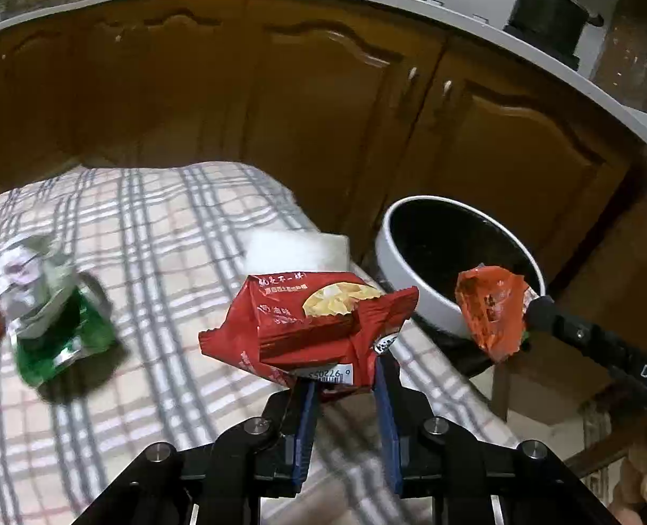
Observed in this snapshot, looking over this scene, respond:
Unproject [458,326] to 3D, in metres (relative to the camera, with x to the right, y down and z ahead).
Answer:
(0.116, 0.054, 0.264)

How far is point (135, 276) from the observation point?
0.772ft

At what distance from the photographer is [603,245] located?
0.56 m

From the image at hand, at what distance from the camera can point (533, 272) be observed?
0.33 meters

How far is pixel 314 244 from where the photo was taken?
0.26 meters

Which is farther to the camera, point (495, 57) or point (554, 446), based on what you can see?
point (554, 446)

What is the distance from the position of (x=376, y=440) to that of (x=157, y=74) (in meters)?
1.01

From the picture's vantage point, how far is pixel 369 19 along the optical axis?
1.659 ft

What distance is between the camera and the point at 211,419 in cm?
17.3

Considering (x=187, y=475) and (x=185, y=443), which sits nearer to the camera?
(x=187, y=475)

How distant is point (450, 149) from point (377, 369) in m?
0.60

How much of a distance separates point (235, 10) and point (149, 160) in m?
0.58

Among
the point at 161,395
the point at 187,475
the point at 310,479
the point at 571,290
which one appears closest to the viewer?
the point at 187,475

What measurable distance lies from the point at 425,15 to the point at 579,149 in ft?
1.27

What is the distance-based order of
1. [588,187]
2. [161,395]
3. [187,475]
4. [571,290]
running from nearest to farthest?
[187,475]
[161,395]
[588,187]
[571,290]

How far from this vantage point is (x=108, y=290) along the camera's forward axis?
21.9cm

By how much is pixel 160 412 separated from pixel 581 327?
0.820ft

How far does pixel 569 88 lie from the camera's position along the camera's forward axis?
418mm

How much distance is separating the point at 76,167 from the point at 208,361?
149.0cm

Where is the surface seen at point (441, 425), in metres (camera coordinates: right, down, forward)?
(0.030, 0.041, 0.072)

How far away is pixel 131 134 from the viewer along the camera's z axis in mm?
920

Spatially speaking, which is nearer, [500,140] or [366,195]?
[500,140]

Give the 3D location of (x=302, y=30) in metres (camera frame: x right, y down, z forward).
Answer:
(-0.053, -0.489, 0.565)
